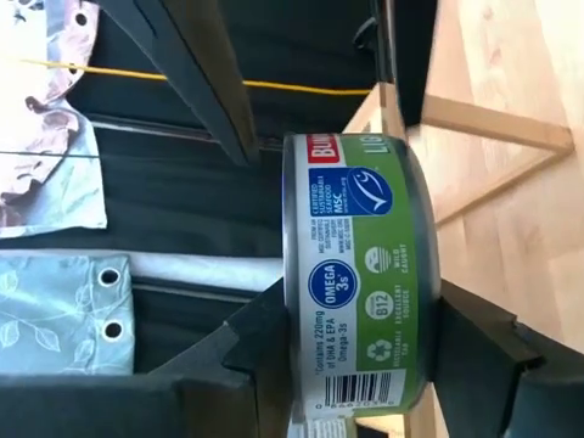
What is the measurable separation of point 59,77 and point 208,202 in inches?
26.20

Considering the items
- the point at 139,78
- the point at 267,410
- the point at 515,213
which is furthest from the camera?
the point at 139,78

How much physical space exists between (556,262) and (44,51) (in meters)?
1.659

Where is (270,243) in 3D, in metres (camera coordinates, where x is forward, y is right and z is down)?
(1.324, -0.067, 0.083)

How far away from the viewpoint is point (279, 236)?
134.9 cm

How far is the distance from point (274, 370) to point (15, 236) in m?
1.315

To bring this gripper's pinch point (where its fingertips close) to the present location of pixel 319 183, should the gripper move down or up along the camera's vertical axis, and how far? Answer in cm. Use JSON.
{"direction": "up", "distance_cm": 2.8}

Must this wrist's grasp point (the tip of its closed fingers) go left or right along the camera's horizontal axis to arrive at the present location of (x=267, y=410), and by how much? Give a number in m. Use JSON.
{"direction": "left", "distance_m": 0.025}

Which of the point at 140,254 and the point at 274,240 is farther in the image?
the point at 274,240

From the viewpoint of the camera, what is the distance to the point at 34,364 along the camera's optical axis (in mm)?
1043

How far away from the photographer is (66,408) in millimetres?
38

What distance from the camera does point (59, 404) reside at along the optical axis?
0.038m

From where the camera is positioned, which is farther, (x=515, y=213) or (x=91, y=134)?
(x=91, y=134)

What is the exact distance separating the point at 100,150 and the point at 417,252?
1.438 metres

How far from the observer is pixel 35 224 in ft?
3.839

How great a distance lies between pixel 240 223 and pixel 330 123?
0.615 metres

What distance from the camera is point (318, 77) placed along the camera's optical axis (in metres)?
1.705

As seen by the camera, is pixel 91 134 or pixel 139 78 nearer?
pixel 91 134

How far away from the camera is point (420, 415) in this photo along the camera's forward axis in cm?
18.5

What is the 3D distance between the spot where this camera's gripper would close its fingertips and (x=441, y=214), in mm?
360

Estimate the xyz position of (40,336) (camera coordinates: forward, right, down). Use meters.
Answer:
(1.065, -0.640, 0.302)

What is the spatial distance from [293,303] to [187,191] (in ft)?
4.396

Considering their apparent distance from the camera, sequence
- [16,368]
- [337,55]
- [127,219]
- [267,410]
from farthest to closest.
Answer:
[337,55], [127,219], [16,368], [267,410]

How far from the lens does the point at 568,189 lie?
0.283 m

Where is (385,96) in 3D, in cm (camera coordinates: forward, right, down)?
(24.9, 6.0, -7.8)

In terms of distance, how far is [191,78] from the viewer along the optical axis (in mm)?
102

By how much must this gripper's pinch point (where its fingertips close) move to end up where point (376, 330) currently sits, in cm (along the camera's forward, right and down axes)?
(-2.7, -0.3, 0.3)
